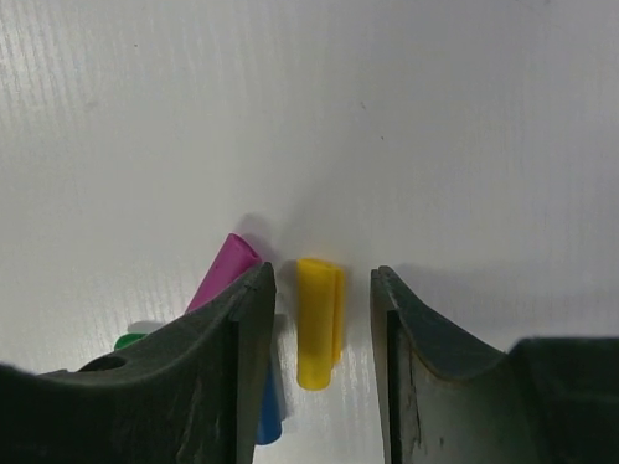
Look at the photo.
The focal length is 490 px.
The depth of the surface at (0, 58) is 14.9 centimeters.
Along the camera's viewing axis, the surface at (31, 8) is 14.5 centimeters out.
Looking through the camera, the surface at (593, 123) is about 14.2 centimeters away.
